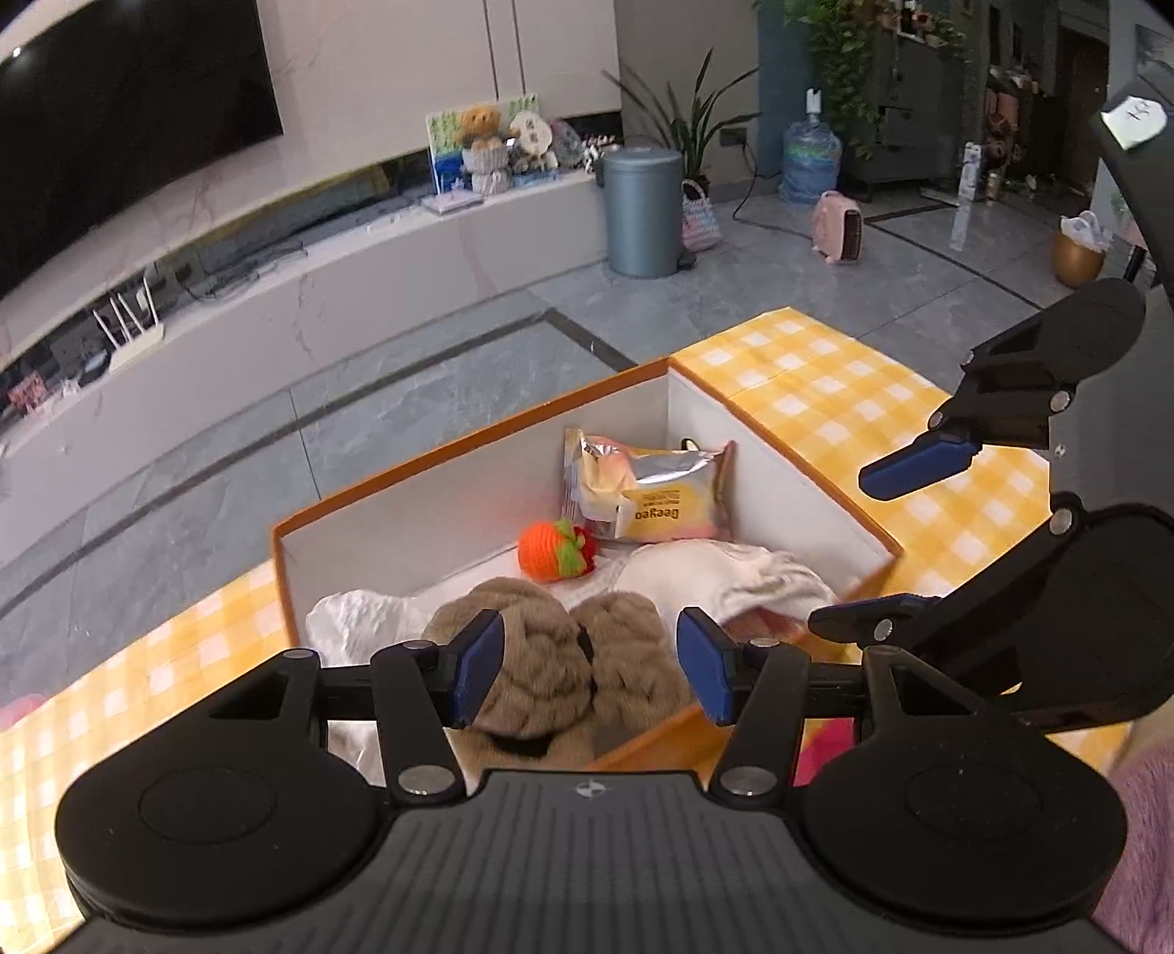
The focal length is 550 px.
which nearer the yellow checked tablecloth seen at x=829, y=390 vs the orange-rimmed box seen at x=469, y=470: The orange-rimmed box
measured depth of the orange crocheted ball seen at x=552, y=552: 35.4 cm
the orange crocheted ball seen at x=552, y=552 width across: 5.4 cm
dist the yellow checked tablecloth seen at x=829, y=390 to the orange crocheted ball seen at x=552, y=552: 34.7 cm
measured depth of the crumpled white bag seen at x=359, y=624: 23.6 cm
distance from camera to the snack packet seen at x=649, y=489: 34.6 cm
